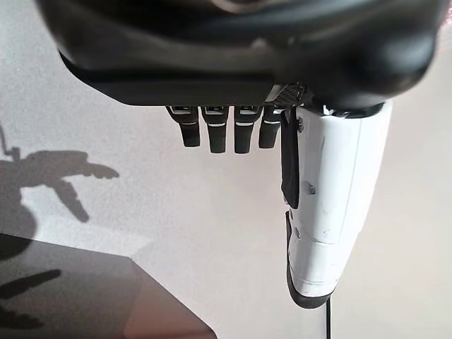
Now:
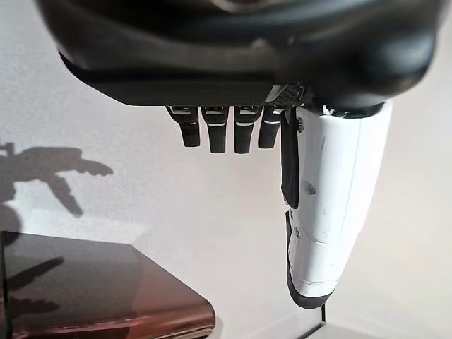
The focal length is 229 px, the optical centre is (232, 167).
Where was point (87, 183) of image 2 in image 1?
[91, 189]
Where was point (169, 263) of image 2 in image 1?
[168, 280]
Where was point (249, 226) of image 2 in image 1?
[255, 246]
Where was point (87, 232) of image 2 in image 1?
[86, 240]
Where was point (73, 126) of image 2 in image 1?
[83, 129]
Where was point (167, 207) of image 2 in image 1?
[171, 220]
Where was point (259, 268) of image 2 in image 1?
[264, 293]
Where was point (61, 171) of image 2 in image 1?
[68, 175]
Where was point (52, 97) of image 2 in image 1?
[65, 99]
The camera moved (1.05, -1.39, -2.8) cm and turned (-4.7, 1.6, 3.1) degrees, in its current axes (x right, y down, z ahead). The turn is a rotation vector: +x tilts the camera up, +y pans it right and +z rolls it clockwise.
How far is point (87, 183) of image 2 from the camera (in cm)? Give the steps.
Match in image 1: (91, 189)
Lens distortion: small
With the camera's turn undone = (91, 189) rotated by (4.7, -1.6, -3.1) degrees = (84, 178)
Disparity in y = 178 − 183 = -5 px, too small to triangulate
Depth ≈ 57.3 cm
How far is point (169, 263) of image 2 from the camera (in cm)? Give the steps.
Match in image 1: (168, 280)
Lens distortion: small
With the camera's turn undone = (168, 280) rotated by (4.7, -1.6, -3.1) degrees = (169, 262)
Disparity in y = 262 − 263 = -1 px, too small to triangulate
Depth ≈ 74.6 cm
